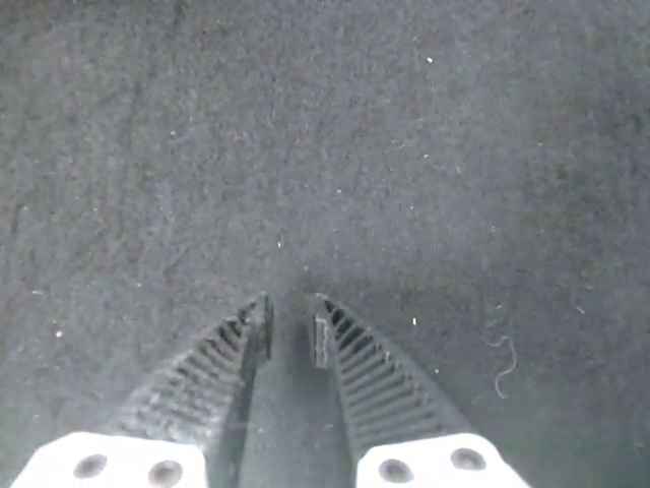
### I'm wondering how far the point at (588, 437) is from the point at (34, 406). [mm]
169 mm

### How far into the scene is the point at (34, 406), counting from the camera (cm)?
14.1 cm

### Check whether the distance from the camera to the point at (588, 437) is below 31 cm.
yep

